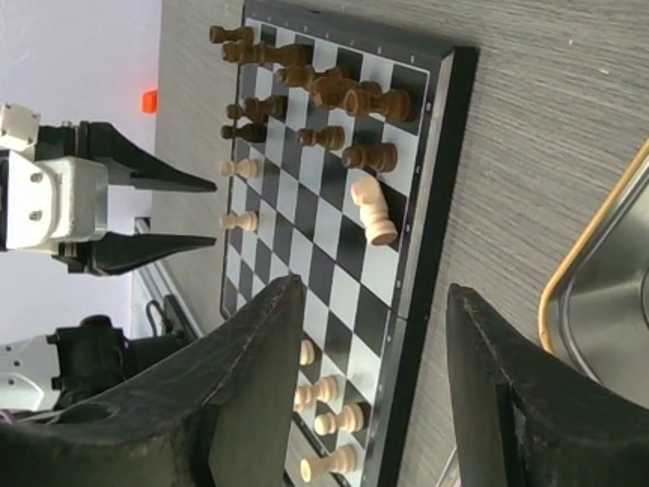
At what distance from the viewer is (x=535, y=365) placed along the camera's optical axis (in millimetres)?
92

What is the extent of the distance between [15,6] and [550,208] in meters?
0.76

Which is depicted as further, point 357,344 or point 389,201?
point 357,344

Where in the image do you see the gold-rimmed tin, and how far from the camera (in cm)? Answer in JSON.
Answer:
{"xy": [645, 159], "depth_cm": 16.4}

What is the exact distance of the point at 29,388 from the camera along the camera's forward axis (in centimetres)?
64.7

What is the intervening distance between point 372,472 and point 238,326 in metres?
0.30

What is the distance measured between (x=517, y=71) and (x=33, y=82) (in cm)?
74.3

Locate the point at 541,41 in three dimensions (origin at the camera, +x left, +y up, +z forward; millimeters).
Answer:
(-92, 86, 266)

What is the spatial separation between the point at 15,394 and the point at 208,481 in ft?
2.12

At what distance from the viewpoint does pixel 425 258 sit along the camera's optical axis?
13.22 inches

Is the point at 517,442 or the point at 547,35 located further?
the point at 547,35

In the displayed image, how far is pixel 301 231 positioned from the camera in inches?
17.73

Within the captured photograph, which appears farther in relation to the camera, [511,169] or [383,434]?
[383,434]

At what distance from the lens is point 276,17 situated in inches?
18.48

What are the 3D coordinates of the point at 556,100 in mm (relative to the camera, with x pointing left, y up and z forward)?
(-97, 60, 261)

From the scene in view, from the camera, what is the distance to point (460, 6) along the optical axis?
0.31 metres

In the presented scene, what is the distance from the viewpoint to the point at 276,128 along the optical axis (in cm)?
47.9

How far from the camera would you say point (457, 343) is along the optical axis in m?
0.12
